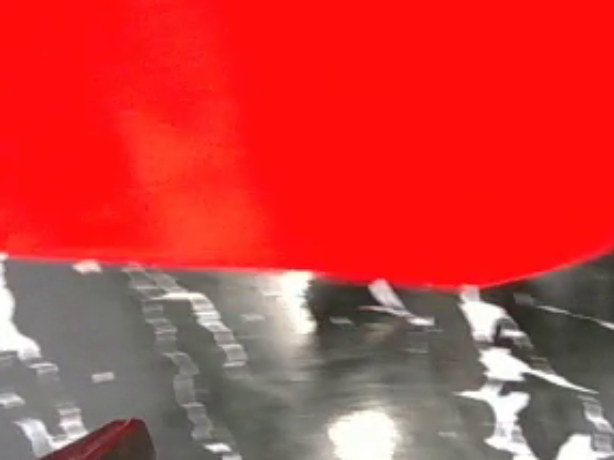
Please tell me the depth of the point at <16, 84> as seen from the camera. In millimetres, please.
~212 mm
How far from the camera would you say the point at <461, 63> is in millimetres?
~191 mm
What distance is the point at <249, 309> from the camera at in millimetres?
~215 mm
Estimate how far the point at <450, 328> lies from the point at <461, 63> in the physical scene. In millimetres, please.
~63 mm
